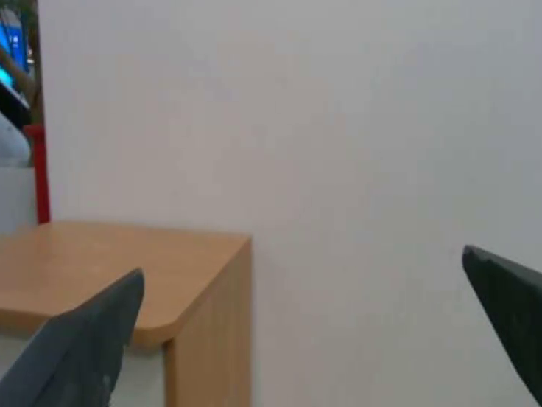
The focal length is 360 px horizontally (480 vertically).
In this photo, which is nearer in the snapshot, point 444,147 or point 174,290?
point 174,290

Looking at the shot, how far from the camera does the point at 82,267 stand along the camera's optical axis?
1.540 ft

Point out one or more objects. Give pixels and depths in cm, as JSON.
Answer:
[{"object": "table", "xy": [69, 268], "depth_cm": 46.2}]

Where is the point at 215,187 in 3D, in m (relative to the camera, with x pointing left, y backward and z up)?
(0.101, -0.658, 0.021)

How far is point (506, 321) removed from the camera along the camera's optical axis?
96 millimetres

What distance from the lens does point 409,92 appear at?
58.1cm

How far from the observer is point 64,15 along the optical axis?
66.9 cm

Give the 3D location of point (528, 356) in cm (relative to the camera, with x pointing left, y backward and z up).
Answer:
(-6.6, -8.8, -3.0)

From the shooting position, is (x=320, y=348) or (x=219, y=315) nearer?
(x=219, y=315)

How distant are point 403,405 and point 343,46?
49.8 cm

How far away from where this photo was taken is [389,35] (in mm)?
575

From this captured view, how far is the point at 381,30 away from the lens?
1.893 ft

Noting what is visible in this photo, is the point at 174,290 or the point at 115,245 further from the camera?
the point at 115,245

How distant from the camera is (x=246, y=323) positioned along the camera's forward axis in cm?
62.9

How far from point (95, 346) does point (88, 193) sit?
27.56 inches

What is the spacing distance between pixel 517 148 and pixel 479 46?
136 mm

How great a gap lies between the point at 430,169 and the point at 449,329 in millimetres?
218

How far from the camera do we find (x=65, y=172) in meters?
0.711
